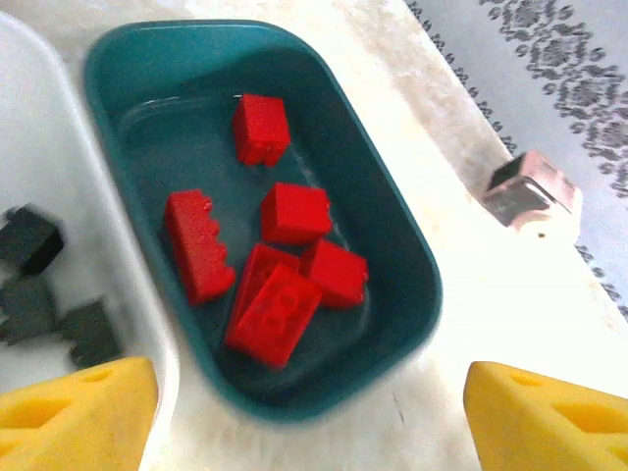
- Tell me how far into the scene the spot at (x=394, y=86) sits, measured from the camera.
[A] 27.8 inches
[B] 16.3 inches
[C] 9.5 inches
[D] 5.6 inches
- [B]
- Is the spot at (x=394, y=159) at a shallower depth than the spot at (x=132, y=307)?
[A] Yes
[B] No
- [B]
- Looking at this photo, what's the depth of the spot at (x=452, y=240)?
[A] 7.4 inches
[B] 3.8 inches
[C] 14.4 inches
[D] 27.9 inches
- [C]
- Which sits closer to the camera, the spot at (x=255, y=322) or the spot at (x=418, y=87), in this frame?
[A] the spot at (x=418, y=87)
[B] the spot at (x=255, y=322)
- [B]
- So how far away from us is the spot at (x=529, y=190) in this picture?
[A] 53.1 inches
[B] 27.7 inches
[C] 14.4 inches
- [C]
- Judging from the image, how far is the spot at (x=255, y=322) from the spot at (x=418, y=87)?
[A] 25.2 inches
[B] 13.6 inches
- [B]
